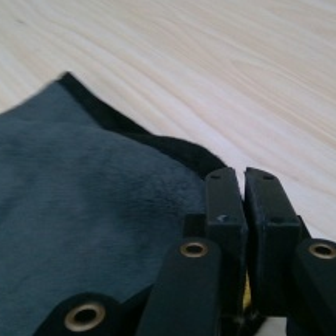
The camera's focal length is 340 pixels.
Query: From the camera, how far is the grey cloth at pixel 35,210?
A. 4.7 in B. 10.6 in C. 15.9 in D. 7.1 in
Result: D.
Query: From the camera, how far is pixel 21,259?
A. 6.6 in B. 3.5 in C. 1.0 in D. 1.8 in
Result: A.
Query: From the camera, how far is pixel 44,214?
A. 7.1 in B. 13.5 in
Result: A.
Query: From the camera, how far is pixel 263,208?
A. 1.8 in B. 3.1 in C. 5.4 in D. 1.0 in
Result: B.
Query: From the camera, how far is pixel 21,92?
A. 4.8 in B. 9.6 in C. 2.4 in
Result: B.
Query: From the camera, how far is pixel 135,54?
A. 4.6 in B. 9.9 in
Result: B.
